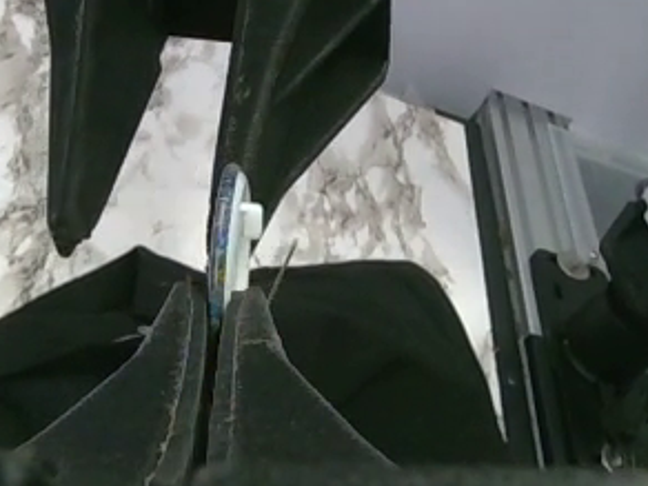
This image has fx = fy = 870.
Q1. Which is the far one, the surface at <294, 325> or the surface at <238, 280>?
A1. My answer is the surface at <294, 325>.

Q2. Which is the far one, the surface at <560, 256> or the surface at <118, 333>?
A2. My answer is the surface at <560, 256>.

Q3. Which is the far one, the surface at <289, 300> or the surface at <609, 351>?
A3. My answer is the surface at <609, 351>.

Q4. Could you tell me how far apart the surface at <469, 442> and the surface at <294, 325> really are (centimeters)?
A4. About 13.9 centimeters apart.

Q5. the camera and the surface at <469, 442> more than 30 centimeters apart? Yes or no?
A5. yes

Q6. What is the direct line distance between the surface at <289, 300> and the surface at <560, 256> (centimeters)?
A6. They're about 32.6 centimeters apart.

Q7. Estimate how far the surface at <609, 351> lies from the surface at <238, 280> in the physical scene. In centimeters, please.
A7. About 53.2 centimeters.

